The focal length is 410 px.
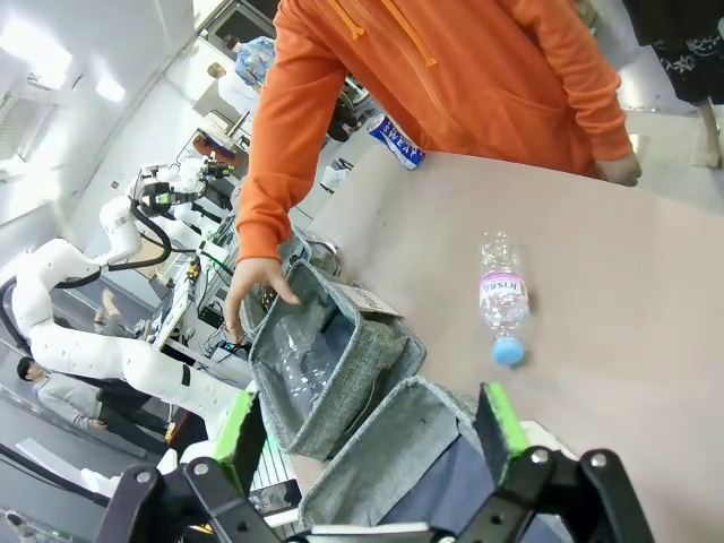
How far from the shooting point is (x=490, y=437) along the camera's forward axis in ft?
0.386

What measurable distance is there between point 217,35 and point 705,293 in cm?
592.6

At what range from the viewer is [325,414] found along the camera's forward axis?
1.591ft

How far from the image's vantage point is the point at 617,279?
14.32 inches

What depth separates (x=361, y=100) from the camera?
15.275 feet

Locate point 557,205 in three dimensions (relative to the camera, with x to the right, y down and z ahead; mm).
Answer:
(251, -96, 480)

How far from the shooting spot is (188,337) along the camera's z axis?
103.34 inches

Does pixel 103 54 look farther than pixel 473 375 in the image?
Yes

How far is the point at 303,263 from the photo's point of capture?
67.9cm

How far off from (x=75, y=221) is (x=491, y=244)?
5994mm

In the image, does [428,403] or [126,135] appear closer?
[428,403]

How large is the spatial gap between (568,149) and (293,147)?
1.663 feet

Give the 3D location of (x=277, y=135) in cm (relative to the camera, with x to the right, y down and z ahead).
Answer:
(-15.6, -26.7, 71.0)

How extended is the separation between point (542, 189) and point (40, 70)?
331.8 centimetres

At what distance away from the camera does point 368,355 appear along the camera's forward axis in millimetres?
485

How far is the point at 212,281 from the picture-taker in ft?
7.845

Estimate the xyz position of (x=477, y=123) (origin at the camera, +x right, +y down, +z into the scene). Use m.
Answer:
(0.207, -0.279, 0.675)

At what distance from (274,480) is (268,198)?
2.066ft

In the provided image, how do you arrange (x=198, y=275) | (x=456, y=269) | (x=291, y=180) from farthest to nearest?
(x=198, y=275) > (x=291, y=180) > (x=456, y=269)

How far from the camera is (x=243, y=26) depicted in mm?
4725

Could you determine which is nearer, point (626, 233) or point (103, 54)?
point (626, 233)

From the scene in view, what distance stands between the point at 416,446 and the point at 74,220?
602.6 centimetres

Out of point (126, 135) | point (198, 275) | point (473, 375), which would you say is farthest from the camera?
point (126, 135)
